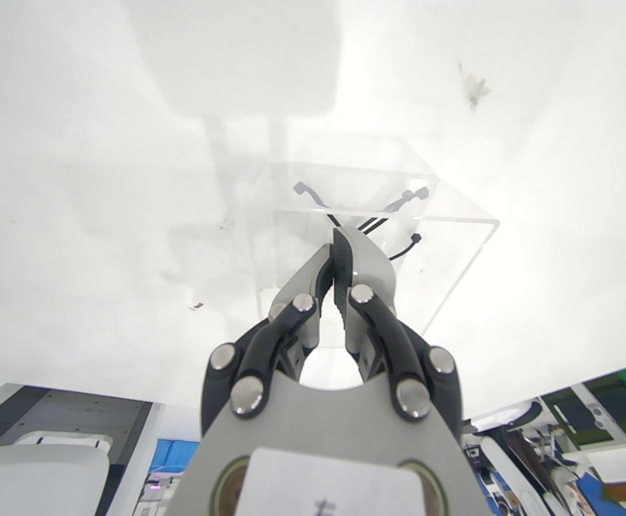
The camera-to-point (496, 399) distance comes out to 34.7 centimeters.
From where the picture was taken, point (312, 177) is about 10.9 centimeters away.
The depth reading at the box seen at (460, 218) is 13.1 centimeters.
